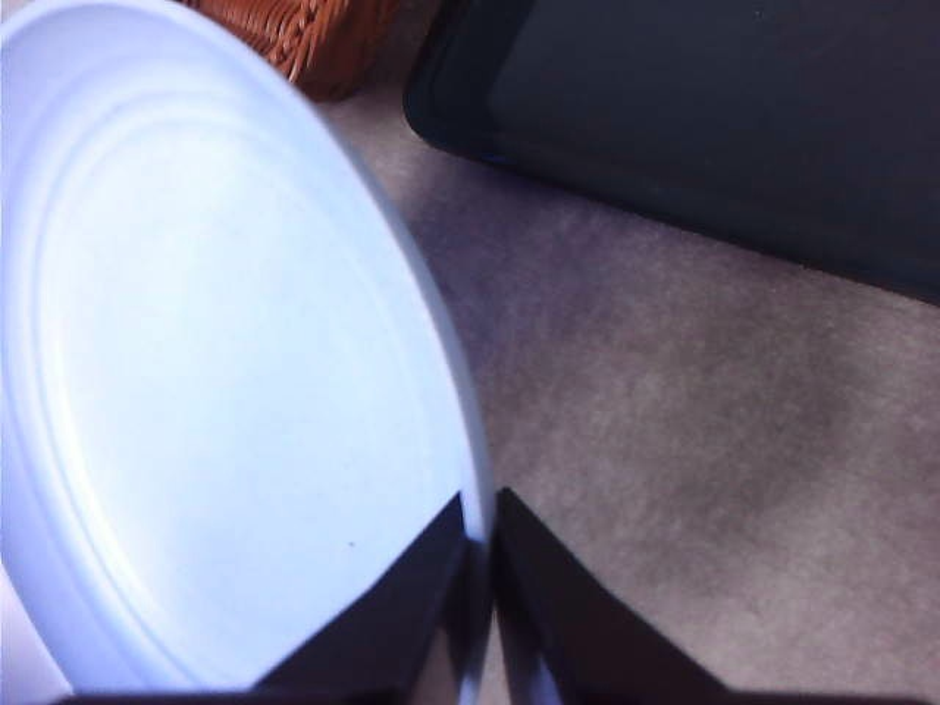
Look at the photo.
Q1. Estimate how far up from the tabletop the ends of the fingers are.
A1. ~0.119 meters

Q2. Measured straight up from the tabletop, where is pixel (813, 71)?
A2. ~0.000 meters

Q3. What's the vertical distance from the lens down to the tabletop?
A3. ~0.232 meters

